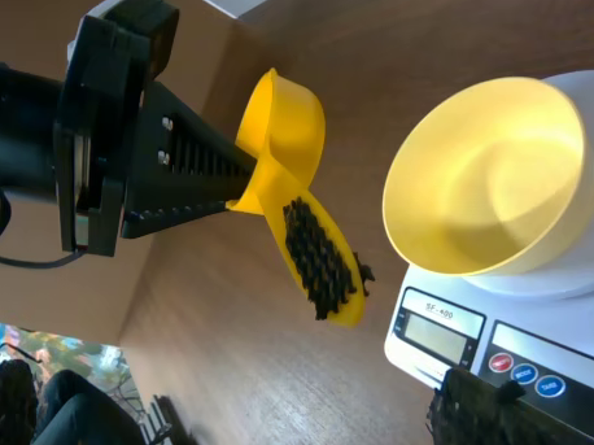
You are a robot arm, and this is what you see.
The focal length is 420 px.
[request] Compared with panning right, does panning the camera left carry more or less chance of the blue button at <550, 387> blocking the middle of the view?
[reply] Less
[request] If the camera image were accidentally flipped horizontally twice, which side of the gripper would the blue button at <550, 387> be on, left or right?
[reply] Right
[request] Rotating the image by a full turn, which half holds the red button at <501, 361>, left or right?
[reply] Right
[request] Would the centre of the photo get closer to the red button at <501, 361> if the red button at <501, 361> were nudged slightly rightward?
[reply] No
